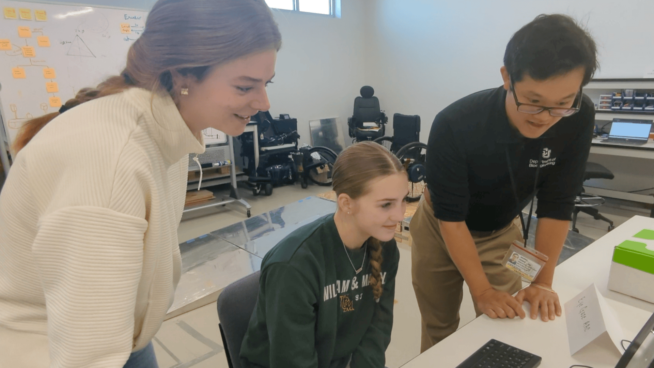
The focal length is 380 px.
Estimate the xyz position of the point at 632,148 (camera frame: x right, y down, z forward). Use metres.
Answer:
(2.73, -0.32, 3.39)

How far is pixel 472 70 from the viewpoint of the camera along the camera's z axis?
5227 millimetres

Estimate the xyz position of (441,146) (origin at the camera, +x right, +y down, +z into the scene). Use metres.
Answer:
(0.34, -0.11, 1.11)

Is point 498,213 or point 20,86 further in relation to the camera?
point 20,86

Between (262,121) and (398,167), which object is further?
(262,121)

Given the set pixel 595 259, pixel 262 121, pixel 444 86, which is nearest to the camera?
pixel 595 259

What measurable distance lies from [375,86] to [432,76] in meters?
1.14

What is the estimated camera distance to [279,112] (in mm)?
5555

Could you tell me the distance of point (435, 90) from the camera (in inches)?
224

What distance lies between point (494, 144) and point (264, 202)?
3.62 meters

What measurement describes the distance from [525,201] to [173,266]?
1.08 meters

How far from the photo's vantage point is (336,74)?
6199 mm

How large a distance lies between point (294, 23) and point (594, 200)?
431 cm

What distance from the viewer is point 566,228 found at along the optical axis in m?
1.16

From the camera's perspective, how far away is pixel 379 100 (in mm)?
6547

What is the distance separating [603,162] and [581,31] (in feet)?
13.6

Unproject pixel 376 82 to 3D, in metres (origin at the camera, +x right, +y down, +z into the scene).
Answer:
(0.85, -1.74, 6.52)

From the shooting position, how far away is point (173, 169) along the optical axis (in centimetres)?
87

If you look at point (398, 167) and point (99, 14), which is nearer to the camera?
point (398, 167)

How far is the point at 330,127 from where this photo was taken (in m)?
6.22

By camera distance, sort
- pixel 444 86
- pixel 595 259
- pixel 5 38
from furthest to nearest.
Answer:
pixel 444 86 > pixel 5 38 > pixel 595 259

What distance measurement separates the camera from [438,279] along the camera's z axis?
4.42 feet

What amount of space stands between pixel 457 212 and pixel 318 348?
55cm
